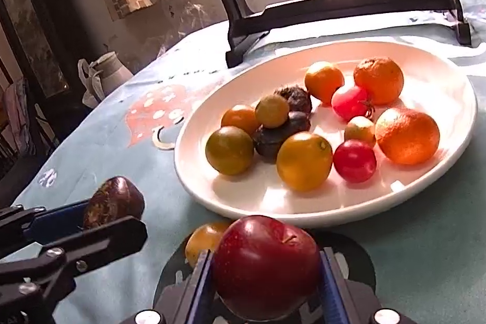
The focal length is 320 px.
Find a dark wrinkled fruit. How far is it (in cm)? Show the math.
Location: (268, 140)
Edge pixels: (258, 153), (302, 112)
Apparent span = √((302 - 258)² + (153 - 112)²) = 60 px
Real span ≈ 4.7 cm
Distance = focal length × real span / apparent span = 320 × 4.7 / 60 = 25.1 cm
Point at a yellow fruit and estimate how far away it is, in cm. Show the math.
Location: (306, 154)
Edge pixels: (296, 190), (311, 133)
Apparent span = √((311 - 296)² + (190 - 133)²) = 59 px
Real span ≈ 3.8 cm
Distance = focal length × real span / apparent span = 320 × 3.8 / 59 = 20.6 cm
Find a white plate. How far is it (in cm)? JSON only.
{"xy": [436, 89], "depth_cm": 25.0}
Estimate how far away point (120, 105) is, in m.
0.457
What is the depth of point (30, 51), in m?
1.299
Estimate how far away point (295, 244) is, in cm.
10.9
